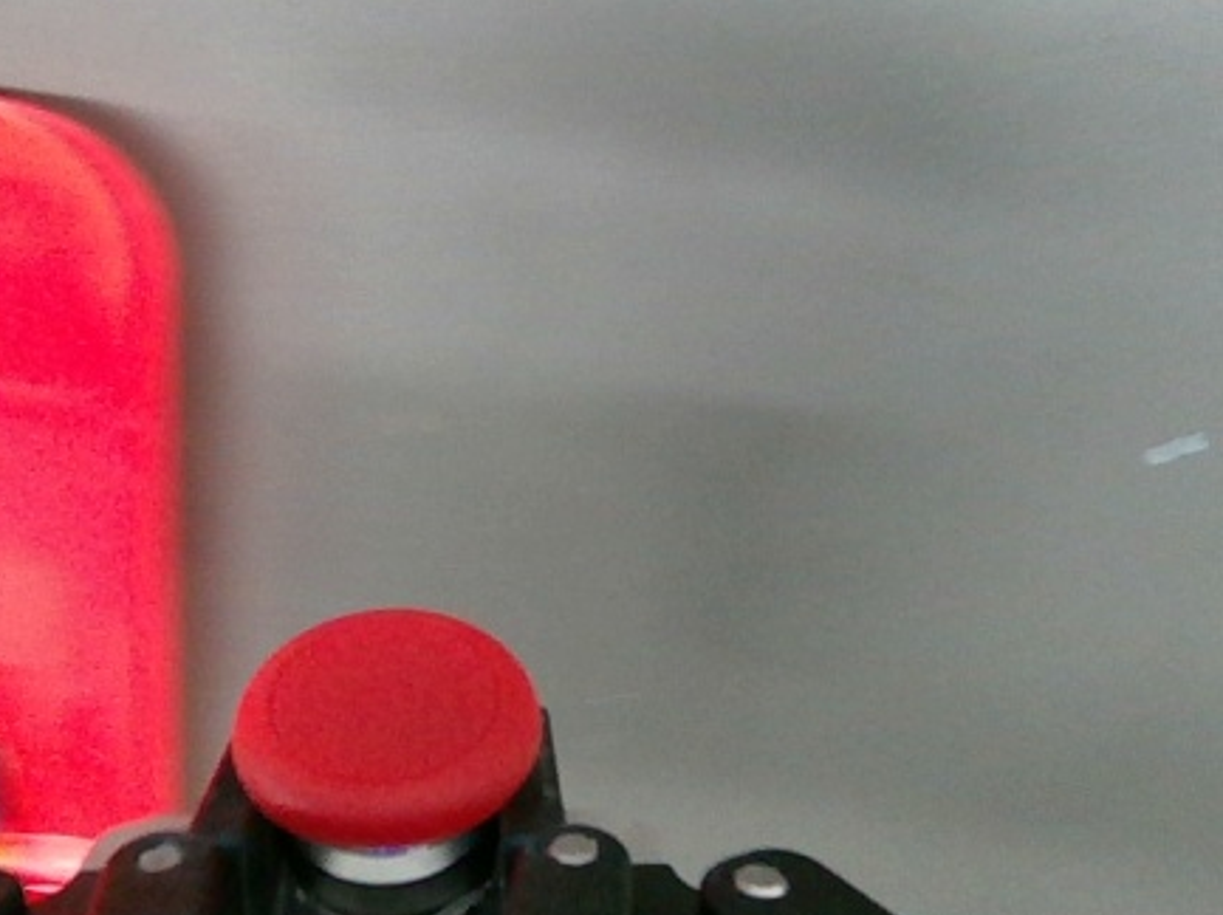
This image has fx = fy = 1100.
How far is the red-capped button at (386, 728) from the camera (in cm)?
13.1
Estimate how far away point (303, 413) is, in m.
0.297
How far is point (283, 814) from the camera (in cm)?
12.0
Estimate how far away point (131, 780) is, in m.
0.366
